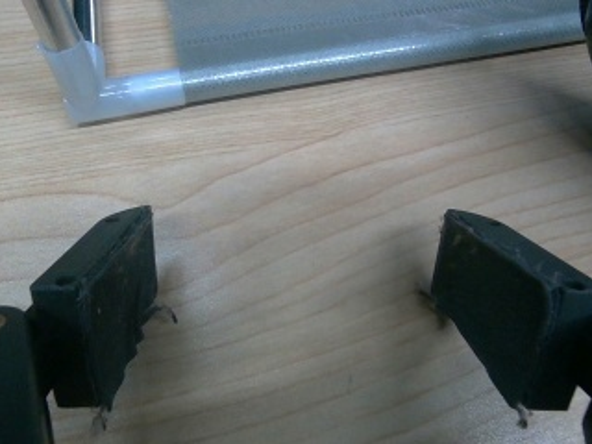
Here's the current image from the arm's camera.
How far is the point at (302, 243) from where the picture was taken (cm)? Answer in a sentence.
Measured from the camera, the point at (302, 243) is 11.1 centimeters away.

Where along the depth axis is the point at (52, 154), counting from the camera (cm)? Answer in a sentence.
The point at (52, 154) lies at roughly 11.7 centimeters from the camera.

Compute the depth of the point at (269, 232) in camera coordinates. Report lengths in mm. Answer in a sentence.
The point at (269, 232) sits 112 millimeters from the camera.

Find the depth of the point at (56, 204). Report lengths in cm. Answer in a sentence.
From the lens, the point at (56, 204) is about 11.0 centimeters away.

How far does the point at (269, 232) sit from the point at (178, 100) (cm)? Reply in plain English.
Straight-line distance, the point at (178, 100) to the point at (269, 232): 5.6 centimeters.

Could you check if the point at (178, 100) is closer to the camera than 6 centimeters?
Nope.

